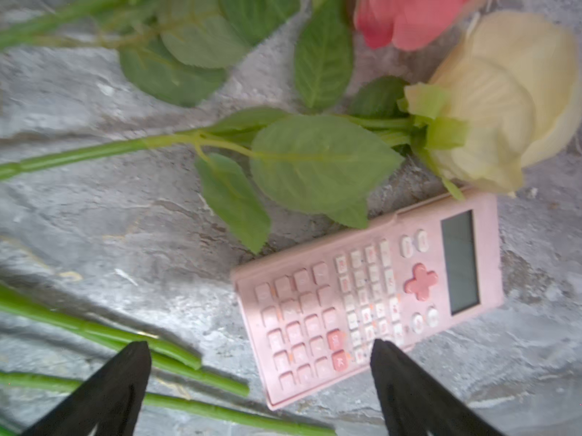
> How far from the tips of my gripper is the pink calculator at 369,310? Measure in centimeters.
8.3 centimetres.
> How far off is the pink rose at 407,23 from whoever took this picture? Measure in centimeters.
11.0 centimetres.
> how do i move the hand so it points straight at the pink rose at 407,23, left/right and up/down
Measure in centimeters.
Right 6.4 centimetres and up 11.1 centimetres.
